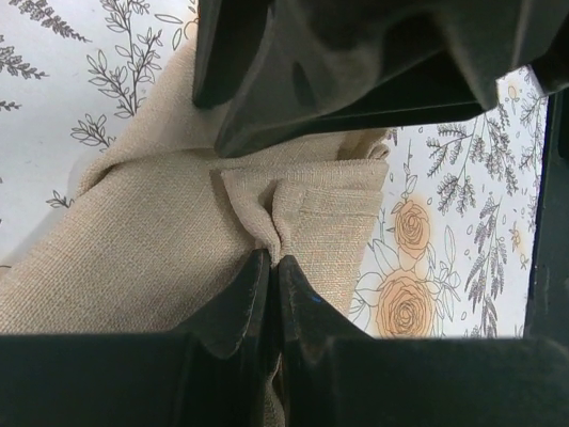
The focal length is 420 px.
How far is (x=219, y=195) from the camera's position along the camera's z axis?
0.14 metres

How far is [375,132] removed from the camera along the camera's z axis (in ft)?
0.58

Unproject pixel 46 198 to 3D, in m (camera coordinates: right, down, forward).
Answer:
(-0.070, -0.005, 0.121)

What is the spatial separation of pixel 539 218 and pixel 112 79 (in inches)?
10.86

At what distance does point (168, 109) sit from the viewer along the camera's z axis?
0.14 meters

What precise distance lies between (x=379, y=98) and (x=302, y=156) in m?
0.06

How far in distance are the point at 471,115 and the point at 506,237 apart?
176 mm

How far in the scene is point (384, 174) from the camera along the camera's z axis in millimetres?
173

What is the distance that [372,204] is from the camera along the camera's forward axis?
6.67 inches

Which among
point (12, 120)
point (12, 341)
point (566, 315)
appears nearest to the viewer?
point (12, 341)

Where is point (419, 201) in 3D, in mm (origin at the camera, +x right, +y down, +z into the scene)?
(68, -6, 213)

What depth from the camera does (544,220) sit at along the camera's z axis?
11.26 inches

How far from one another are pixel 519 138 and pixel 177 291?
24.6 cm

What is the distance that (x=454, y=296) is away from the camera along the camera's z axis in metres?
0.22

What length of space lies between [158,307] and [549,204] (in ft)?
0.91

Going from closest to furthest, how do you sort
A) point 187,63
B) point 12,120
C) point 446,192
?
point 12,120 → point 187,63 → point 446,192

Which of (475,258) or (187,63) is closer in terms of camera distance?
(187,63)

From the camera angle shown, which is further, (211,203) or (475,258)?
(475,258)

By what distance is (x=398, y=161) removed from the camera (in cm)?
20.7

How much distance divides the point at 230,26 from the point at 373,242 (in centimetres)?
12.5

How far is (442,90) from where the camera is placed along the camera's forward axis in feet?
0.31

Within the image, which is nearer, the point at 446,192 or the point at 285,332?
the point at 285,332

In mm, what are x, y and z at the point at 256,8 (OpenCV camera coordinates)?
(-6, -45, 92)
